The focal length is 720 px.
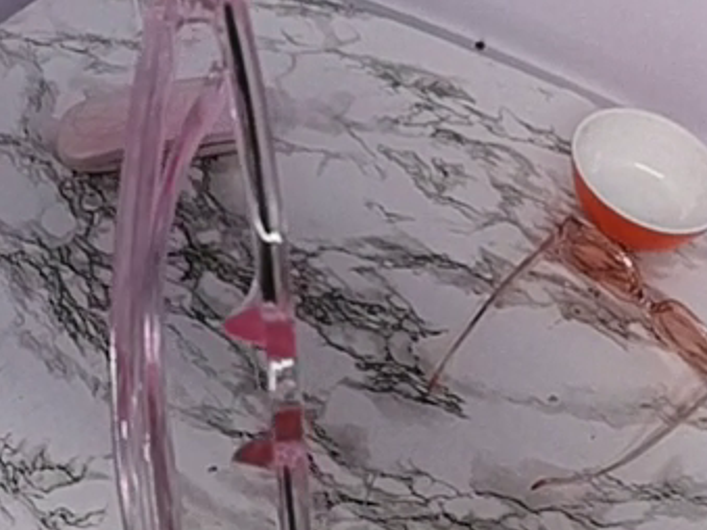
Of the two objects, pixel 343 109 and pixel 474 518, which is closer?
pixel 474 518

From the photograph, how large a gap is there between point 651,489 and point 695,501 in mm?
30

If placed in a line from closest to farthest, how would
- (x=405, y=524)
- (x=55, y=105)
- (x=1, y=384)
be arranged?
(x=405, y=524) < (x=1, y=384) < (x=55, y=105)

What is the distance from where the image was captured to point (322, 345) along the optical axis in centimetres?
42.8

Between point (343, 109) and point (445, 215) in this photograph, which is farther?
point (343, 109)

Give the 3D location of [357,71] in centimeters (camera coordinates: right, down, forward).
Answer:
(0.5, -16.1, 58.8)

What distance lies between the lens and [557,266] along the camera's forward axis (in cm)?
47.6

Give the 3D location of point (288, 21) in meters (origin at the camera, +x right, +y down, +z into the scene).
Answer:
(-0.057, -0.222, 0.631)

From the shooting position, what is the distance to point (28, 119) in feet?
1.753

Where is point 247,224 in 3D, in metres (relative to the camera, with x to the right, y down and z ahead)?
(-0.071, -0.027, 0.478)

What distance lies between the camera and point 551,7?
1.940ft

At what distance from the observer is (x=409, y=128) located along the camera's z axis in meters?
0.548

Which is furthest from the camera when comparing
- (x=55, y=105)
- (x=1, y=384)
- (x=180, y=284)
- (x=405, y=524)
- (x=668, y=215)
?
(x=55, y=105)

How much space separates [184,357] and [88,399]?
0.062 meters

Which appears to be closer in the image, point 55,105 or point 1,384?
point 1,384

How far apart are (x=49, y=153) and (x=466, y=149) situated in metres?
0.319

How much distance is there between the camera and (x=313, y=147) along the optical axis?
53.0 cm

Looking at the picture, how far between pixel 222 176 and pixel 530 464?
28.6 centimetres

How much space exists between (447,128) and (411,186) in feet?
0.239

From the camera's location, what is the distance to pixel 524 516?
369 mm

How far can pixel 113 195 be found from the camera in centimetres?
48.9

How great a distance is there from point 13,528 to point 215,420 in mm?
129

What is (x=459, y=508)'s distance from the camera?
370mm
